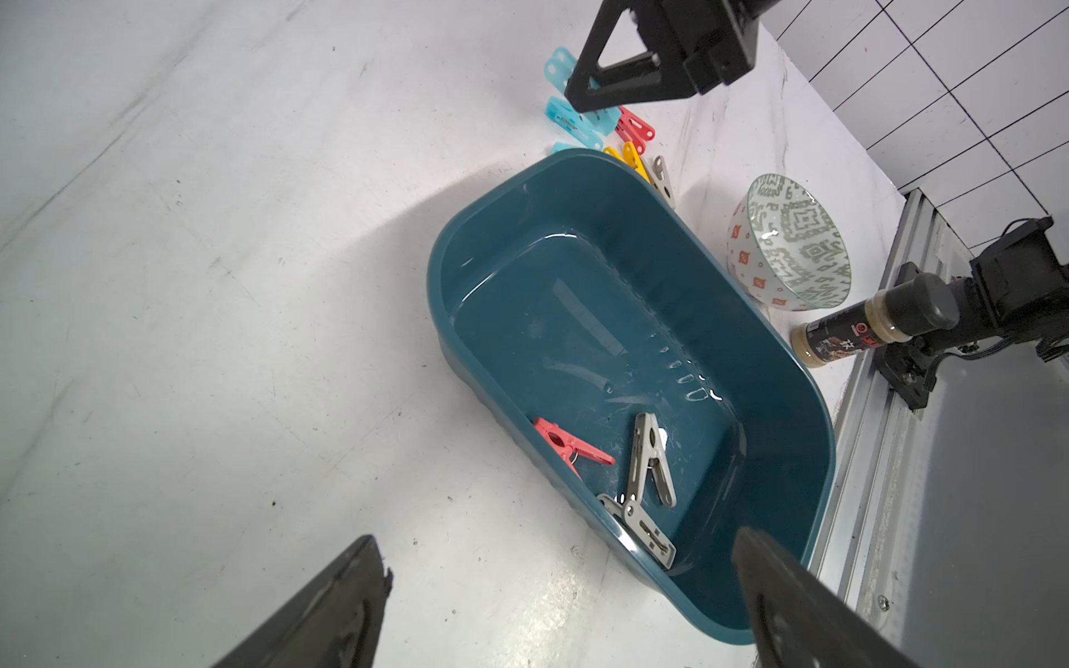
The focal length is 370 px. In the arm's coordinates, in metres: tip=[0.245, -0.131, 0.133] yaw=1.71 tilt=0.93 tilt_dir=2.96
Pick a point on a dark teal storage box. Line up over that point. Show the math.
Dark teal storage box: pixel (596, 323)
Where the gripper would land: (459, 522)
Error right in the image ≈ 0.085 m
Error up in the image ≈ 0.116 m
Image right, in the arm's axes = (cos(yaw), sin(yaw)) = (cos(1.71), sin(1.71)) = (-0.139, 0.990)
Image up, in the arm's axes = (-sin(yaw), cos(yaw)) = (-0.990, -0.139)
Move = error right × image right + error up × image up = 0.085 × (-0.139, 0.990) + 0.116 × (-0.990, -0.139) = (-0.127, 0.068) m
New position = tip + move = (0.245, -0.131) + (-0.127, 0.068) = (0.118, -0.063) m
Distance to move = √((-0.127)² + 0.068²) = 0.144 m
Lined up to begin with (within 0.02 m)? 0.144 ≥ 0.02, so no
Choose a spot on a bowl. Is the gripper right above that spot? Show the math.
Bowl: pixel (788, 260)
Where the gripper would land: (459, 522)
Error right in the image ≈ 0.297 m
Error up in the image ≈ 0.208 m
Image right, in the arm's axes = (cos(yaw), sin(yaw)) = (cos(1.71), sin(1.71)) = (-0.139, 0.990)
Image up, in the arm's axes = (-sin(yaw), cos(yaw)) = (-0.990, -0.139)
Move = error right × image right + error up × image up = 0.297 × (-0.139, 0.990) + 0.208 × (-0.990, -0.139) = (-0.247, 0.265) m
New position = tip + move = (0.245, -0.131) + (-0.247, 0.265) = (-0.002, 0.134) m
Distance to move = √((-0.247)² + 0.265²) = 0.362 m
Lined up (within 0.02 m)? 0.362 ≥ 0.02, so no
